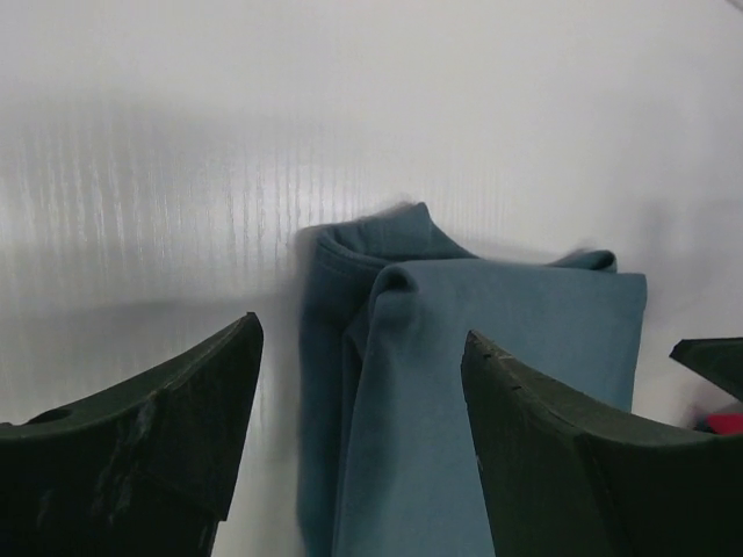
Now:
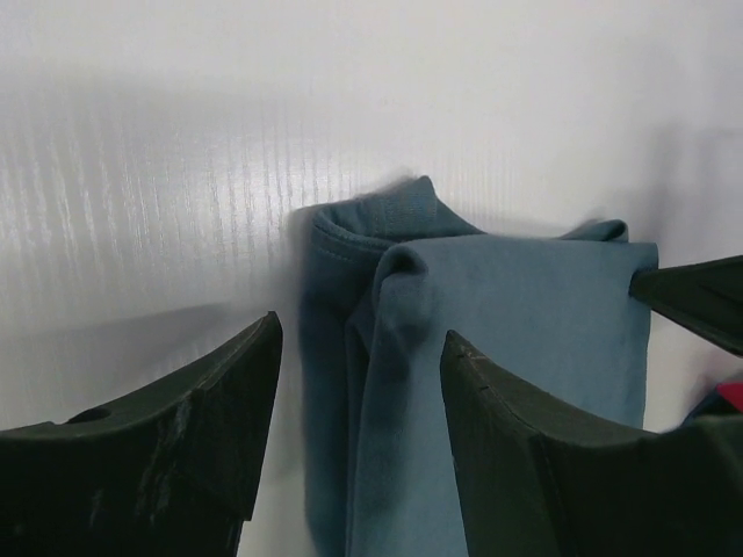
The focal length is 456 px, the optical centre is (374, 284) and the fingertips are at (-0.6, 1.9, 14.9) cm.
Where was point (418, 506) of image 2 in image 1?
[401, 505]
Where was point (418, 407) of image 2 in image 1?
[407, 413]
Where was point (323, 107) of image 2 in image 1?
[331, 137]
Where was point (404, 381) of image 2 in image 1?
[394, 388]
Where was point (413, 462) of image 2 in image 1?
[398, 463]
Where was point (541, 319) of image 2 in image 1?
[526, 340]
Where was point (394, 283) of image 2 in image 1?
[387, 299]
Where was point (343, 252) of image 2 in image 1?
[343, 268]
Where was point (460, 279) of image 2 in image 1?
[449, 298]
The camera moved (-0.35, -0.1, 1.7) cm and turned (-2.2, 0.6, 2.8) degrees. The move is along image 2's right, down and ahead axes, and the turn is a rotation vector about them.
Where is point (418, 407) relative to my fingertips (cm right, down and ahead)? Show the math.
Match in image 1: (407, 413)
Lens distortion: small
With the camera's turn undone = (407, 413) rotated by (2.2, -0.6, -2.8) degrees = (408, 393)
Shift in y = 393 - 407 = -14 px
Pixels from centre = 393 - 284 = 109 px
Depth = (focal length * move down - pixels from centre * move ahead) / shift = (456 * (-0.1) - 109 * 1.7) / (-14) = (-45.6 - 185.3) / (-14) = -230.9 / (-14) = 16.5 cm
Right of the camera = (x - centre x) * depth / focal length = (418 - 374) * 16.5 / 456 = 1.6 cm
Down from the camera = (y - centre y) * depth / focal length = (407 - 284) * 16.5 / 456 = 4.5 cm
Offset = (right, down, depth) - fingertips = (1.6, 4.5, 16.5) - (-0.6, 1.9, 14.9) = (2.2, 2.6, 1.6) cm
Between the fingers? no
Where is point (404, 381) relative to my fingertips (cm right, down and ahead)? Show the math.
Match in image 1: (394, 388)
Lens distortion: small
With the camera's turn undone = (394, 388) rotated by (2.2, -0.6, -2.8) degrees = (394, 369)
Shift in y = 369 - 381 = -12 px
Pixels from centre = 369 - 284 = 85 px
Depth = (focal length * move down - pixels from centre * move ahead) / shift = (456 * (-0.1) - 85 * 1.7) / (-12) = (-45.6 - 144.5) / (-12) = -190.1 / (-12) = 15.8 cm
Right of the camera = (x - centre x) * depth / focal length = (404 - 374) * 15.8 / 456 = 1.0 cm
Down from the camera = (y - centre y) * depth / focal length = (381 - 284) * 15.8 / 456 = 3.4 cm
Offset = (right, down, depth) - fingertips = (1.0, 3.4, 15.8) - (-0.6, 1.9, 14.9) = (1.6, 1.5, 0.9) cm
Between the fingers? maybe
